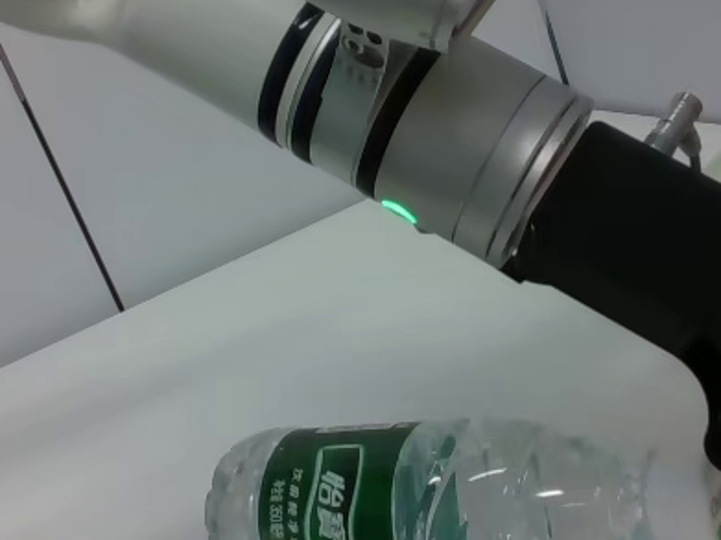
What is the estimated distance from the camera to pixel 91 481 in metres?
0.58

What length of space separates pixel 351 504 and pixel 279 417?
8.16 inches

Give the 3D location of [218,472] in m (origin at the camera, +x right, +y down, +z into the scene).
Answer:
(-0.052, 0.074, 0.409)

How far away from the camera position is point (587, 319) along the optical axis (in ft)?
1.81

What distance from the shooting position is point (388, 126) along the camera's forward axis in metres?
0.32

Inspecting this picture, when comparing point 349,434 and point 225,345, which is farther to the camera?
point 225,345

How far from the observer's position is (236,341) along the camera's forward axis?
2.251 ft

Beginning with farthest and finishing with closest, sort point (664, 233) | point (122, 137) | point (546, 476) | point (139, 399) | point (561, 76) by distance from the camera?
point (561, 76) → point (122, 137) → point (139, 399) → point (546, 476) → point (664, 233)

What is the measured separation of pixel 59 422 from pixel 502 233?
1.412ft

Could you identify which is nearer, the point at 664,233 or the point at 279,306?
the point at 664,233

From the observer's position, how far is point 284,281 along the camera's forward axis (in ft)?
2.50

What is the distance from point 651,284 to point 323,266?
47.6 centimetres

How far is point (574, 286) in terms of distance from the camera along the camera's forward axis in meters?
0.31

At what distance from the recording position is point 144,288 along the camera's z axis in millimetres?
845

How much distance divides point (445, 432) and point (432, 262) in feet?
1.10

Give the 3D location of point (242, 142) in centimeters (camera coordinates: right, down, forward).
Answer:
(-8.9, -9.7, 84.3)

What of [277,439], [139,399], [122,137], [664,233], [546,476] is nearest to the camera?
[664,233]

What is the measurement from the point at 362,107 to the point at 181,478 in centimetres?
28.4

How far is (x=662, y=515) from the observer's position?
0.33m

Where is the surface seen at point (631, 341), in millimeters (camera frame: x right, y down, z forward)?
(124, 33, 512)

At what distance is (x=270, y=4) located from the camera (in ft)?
1.07

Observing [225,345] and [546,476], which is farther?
[225,345]

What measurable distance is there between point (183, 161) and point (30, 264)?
13.3 cm
